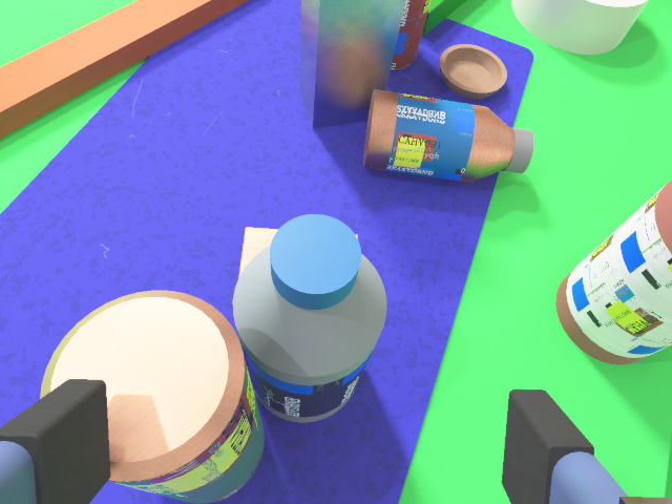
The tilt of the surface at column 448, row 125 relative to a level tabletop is 22°.
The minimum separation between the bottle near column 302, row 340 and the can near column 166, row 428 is 5 millimeters.
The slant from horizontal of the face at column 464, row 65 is 2°.
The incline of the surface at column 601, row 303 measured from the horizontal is 90°.
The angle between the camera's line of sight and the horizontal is 61°.
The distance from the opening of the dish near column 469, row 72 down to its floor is 10 millimeters.
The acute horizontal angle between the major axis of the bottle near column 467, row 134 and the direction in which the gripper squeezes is 3°.
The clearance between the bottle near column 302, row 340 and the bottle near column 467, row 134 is 102 millimeters.
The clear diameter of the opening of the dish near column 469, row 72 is 47 millimeters.
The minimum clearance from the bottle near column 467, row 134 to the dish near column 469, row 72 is 41 millimeters.
